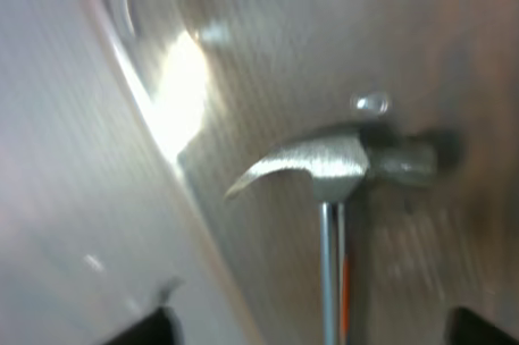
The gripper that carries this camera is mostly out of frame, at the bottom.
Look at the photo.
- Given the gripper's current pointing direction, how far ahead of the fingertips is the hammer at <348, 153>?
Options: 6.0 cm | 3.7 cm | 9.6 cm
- 3.7 cm
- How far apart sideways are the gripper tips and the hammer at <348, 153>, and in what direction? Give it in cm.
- right 1.2 cm
